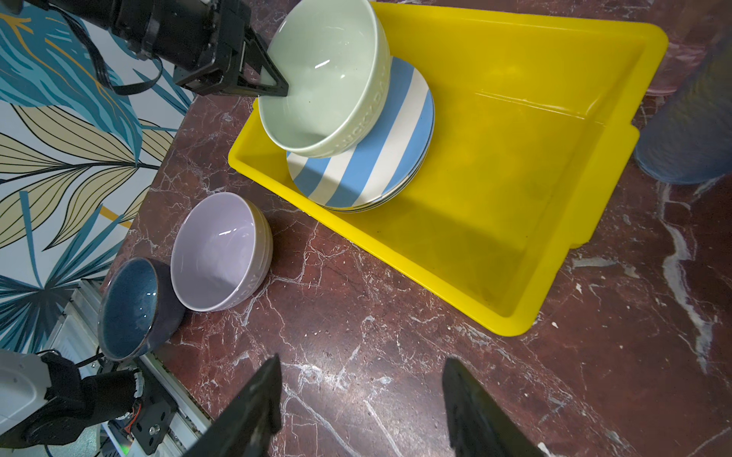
Which way, right or left, should you tell someone standing behind the camera and facing the same way to turn so the yellow plastic bin near (537,83) is straight ahead?
right

With the camera held level facing south, which way from centre lies the yellow plastic bin near (537,83), west or east?
west

